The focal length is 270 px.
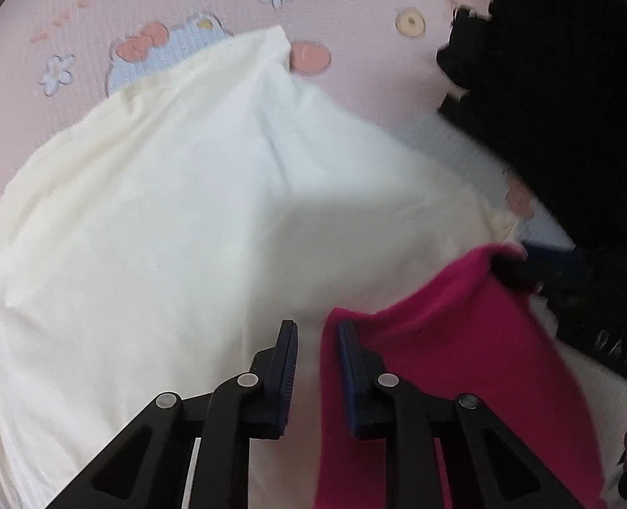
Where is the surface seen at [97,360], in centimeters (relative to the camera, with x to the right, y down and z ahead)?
(-12.0, 5.9, 10.5)

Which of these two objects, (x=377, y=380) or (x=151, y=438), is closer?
(x=151, y=438)

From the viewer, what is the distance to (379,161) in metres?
0.178

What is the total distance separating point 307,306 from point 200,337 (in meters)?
0.055

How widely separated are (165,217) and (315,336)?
11.2 centimetres

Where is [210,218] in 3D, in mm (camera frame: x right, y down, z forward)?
(-60, -21, 148)

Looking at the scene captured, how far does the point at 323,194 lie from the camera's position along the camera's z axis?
0.160m

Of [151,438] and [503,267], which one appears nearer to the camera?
[151,438]

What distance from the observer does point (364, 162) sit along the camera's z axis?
0.576ft

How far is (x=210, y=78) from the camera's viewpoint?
190 millimetres

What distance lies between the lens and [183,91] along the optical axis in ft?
0.602

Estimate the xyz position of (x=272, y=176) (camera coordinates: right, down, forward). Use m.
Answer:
(-0.026, -0.049, 0.162)

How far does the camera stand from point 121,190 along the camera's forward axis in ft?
0.482

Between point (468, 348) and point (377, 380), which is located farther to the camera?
point (468, 348)

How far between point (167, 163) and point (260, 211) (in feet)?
0.269

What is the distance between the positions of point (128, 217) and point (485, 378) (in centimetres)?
22.8

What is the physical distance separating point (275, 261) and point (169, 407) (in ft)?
0.299

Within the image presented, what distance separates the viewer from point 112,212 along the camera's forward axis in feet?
0.464

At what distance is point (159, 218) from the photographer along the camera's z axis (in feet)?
0.475

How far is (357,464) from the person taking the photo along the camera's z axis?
9.0 centimetres

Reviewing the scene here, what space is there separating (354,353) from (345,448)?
2.02 inches

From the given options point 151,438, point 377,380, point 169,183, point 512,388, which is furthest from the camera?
point 169,183

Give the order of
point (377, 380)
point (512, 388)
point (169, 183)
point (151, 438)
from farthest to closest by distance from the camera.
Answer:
1. point (169, 183)
2. point (512, 388)
3. point (377, 380)
4. point (151, 438)
